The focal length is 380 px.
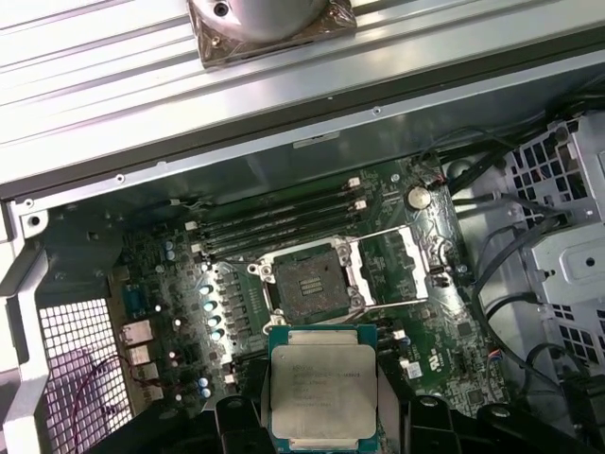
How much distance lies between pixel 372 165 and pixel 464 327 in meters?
0.17

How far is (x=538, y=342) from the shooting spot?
13.38 inches

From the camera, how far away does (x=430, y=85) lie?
194 mm

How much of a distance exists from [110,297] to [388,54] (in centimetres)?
34.1

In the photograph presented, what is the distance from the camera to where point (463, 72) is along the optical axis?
0.19 m

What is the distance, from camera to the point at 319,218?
13.30 inches

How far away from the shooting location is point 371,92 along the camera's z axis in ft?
0.64

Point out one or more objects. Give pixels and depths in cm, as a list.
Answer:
- cpu cover (402,265): 33.5 cm

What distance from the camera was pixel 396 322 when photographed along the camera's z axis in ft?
1.03

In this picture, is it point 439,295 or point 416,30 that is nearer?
point 439,295

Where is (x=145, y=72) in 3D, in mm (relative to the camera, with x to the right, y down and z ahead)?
(-157, -161, 378)

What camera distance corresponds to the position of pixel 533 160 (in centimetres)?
30.9

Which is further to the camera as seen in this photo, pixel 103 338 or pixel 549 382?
pixel 549 382

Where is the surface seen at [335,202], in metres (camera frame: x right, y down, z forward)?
(0.031, -0.025, 0.338)

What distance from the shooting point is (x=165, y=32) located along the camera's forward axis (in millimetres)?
381

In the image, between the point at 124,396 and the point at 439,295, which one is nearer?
the point at 124,396

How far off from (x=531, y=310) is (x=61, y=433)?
37.6 centimetres

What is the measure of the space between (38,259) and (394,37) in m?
0.36
